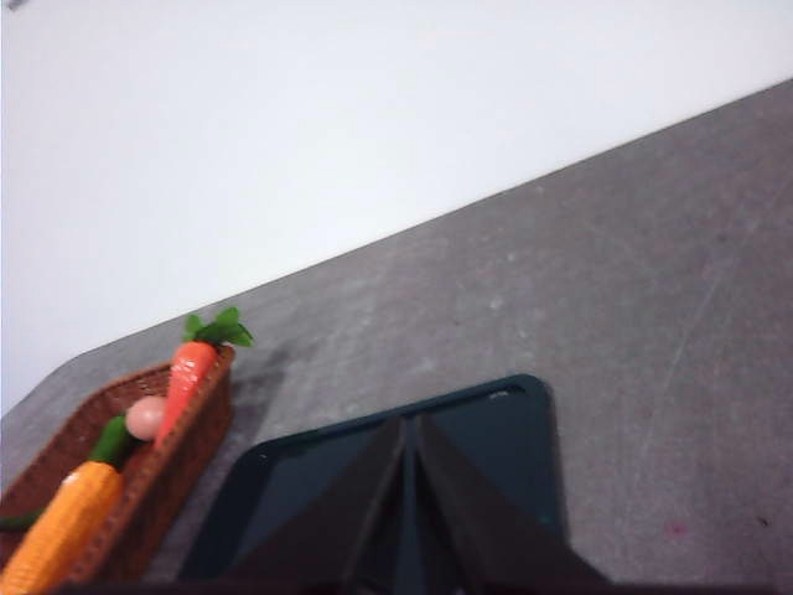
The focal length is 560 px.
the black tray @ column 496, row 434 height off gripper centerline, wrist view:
15 cm down
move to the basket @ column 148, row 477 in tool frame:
19 cm left, then 20 cm down, then 23 cm forward
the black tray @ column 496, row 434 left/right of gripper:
right
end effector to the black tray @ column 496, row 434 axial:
21 cm
